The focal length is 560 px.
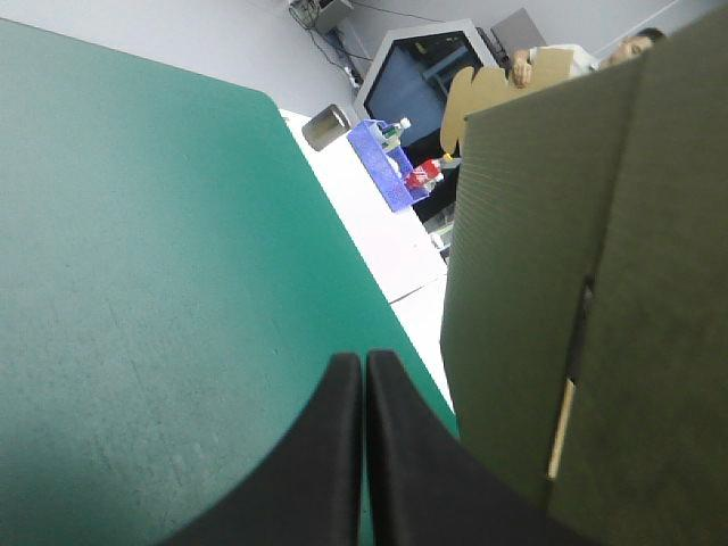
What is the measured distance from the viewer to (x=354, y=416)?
9.2 centimetres

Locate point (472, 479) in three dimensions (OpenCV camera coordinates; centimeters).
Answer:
(1.5, 3.0, 7.3)

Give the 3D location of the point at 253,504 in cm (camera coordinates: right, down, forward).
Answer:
(-1.3, 3.1, 6.7)

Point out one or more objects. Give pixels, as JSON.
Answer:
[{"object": "box", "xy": [614, 286]}]

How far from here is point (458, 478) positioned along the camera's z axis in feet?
0.239

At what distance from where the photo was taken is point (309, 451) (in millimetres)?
80

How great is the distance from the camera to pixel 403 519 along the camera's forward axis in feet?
0.210

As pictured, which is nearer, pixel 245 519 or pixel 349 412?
pixel 245 519

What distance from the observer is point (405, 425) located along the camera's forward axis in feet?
0.282

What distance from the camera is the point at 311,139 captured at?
1009mm

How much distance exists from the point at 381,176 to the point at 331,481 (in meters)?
1.136

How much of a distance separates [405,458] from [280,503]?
0.062 feet

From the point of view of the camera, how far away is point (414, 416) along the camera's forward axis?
0.293ft

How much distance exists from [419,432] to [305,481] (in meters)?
0.020

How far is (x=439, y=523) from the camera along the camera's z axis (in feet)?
0.201
